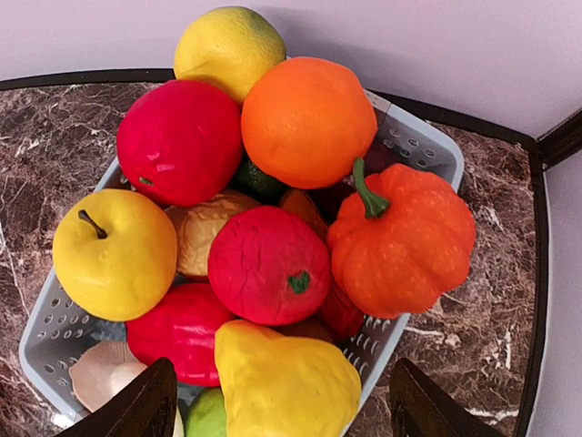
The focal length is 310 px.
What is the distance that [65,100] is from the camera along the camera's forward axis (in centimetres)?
30.0

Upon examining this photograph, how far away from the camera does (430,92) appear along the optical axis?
11.68 inches

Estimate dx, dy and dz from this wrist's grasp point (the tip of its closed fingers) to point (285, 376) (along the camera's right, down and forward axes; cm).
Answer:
(0.1, 1.5, 2.7)

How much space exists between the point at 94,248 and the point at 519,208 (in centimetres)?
37.4

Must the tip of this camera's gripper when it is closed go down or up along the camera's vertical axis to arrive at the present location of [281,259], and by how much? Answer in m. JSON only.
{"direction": "up", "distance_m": 0.034}

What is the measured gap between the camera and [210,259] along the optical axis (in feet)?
0.539

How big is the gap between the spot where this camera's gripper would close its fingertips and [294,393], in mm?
29

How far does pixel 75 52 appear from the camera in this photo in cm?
29.3

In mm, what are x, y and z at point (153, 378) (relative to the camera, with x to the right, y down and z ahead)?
(-37, 46, 77)

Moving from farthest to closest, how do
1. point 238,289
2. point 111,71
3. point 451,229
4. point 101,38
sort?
point 111,71 → point 101,38 → point 238,289 → point 451,229

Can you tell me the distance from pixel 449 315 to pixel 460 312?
12 mm

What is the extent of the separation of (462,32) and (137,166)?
0.916 feet

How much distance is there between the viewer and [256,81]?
0.551 feet

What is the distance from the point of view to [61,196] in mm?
269

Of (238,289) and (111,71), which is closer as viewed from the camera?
(238,289)

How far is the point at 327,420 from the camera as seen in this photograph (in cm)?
11.0

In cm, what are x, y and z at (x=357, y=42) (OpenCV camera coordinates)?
(7.0, -16.5, 25.5)

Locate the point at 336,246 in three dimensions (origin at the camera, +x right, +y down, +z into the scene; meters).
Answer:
(0.027, 0.014, 0.156)

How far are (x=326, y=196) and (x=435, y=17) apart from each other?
18.7 centimetres

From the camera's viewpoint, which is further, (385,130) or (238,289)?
(385,130)

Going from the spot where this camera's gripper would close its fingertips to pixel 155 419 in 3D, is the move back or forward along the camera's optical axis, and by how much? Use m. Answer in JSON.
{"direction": "back", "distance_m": 0.017}

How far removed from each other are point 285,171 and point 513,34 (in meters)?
0.249

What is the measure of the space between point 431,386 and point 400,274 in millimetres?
59

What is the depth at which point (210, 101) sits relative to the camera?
158mm

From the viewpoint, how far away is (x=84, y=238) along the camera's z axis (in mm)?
140

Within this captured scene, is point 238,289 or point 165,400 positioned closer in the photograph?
point 165,400

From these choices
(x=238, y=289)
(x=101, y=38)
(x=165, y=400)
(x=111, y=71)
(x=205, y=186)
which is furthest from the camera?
(x=111, y=71)
